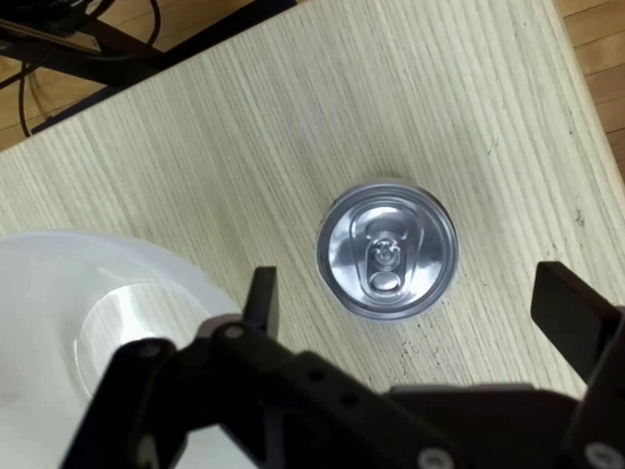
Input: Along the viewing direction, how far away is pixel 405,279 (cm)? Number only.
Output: 18.4
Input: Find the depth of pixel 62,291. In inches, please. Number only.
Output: 12.2
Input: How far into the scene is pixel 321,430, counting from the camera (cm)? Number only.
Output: 8.2
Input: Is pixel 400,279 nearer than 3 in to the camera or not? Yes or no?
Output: No
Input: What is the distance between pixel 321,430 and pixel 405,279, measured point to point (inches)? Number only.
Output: 4.3
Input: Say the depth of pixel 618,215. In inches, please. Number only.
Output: 10.5
